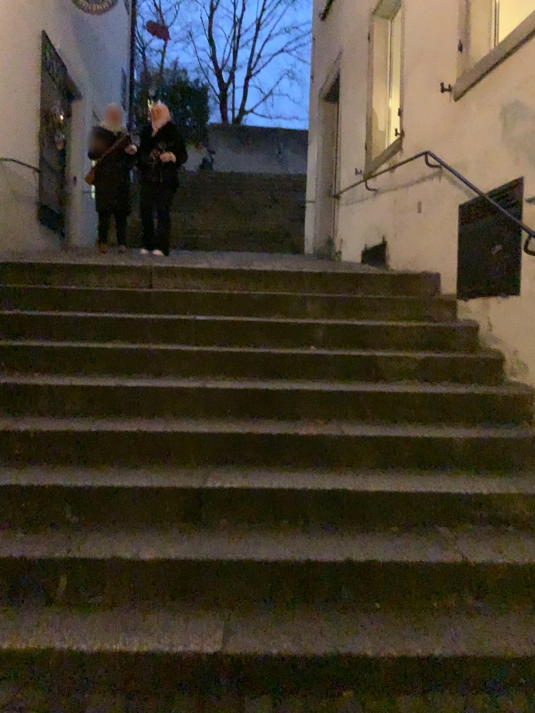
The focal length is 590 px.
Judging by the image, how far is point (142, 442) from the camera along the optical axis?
2.73m

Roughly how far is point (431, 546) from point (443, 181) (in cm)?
274

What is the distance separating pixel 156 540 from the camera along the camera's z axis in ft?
7.27

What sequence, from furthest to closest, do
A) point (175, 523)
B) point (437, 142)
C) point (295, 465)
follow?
point (437, 142) → point (295, 465) → point (175, 523)

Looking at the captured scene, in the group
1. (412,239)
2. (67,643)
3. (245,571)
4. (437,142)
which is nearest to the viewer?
(67,643)

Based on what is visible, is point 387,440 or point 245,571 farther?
point 387,440

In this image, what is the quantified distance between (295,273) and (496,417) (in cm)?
178

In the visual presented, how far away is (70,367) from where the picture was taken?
3.27 m

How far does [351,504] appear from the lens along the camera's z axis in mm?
2461

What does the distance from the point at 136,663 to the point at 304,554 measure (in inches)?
26.2

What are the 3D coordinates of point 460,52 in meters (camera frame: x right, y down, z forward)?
(1.33, -2.03, 4.08)

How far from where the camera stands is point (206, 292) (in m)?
3.95

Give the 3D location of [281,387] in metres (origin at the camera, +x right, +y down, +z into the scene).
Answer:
(0.08, 0.20, 3.15)

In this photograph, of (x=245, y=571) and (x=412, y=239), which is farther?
(x=412, y=239)

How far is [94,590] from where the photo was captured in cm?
210

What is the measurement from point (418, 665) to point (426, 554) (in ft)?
1.46

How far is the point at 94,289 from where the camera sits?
395 cm

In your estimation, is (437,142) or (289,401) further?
(437,142)

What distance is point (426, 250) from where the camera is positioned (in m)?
4.41

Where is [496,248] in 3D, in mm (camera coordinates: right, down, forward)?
(1293, -568, 3350)

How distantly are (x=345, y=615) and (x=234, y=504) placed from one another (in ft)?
2.12

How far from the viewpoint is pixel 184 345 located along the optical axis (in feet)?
11.2

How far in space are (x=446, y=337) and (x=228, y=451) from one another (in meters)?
1.65
